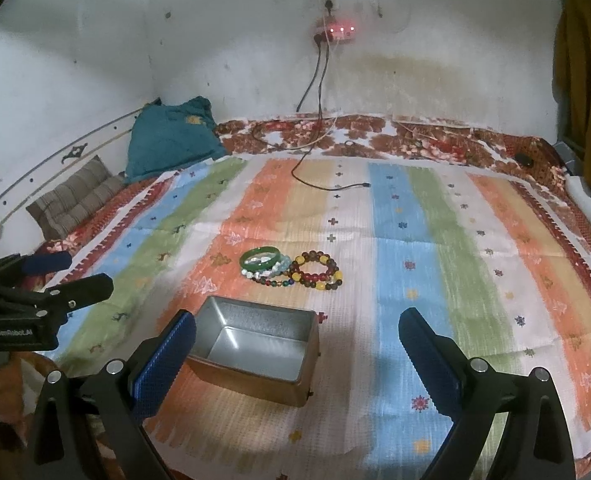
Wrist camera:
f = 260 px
- Nearer to camera: pixel [196, 77], or the tin seen at [255, 346]?
[A] pixel [196, 77]
[B] the tin seen at [255, 346]
- [B] the tin seen at [255, 346]
- distance camera pixel [440, 203]
[A] 824 millimetres
[B] 543 millimetres
- [B] 543 millimetres
- Pixel [87, 281] is how far from the camera?
[A] 120 millimetres
[B] 68 millimetres
[C] 212 millimetres
[D] 38 millimetres
- [A] 120 millimetres
